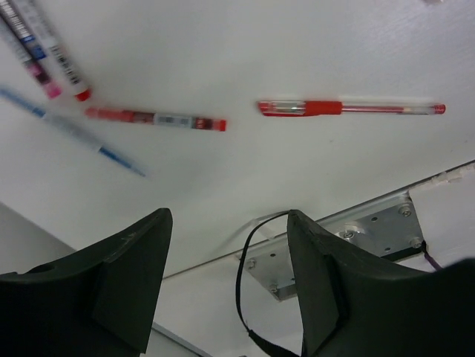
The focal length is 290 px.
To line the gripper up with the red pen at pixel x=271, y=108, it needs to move 31mm right.
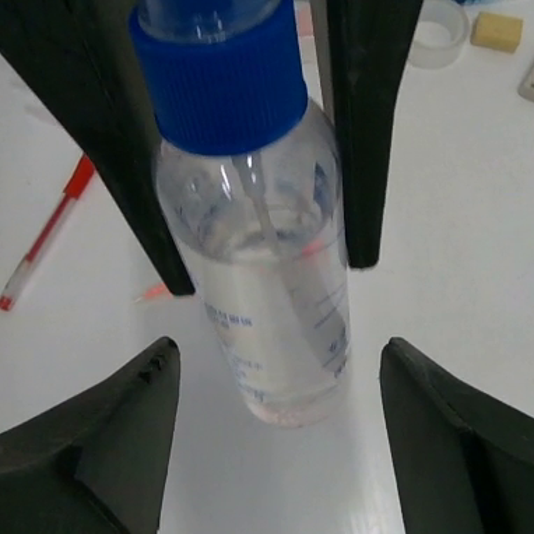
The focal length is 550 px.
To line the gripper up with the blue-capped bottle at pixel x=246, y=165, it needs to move 4mm left.
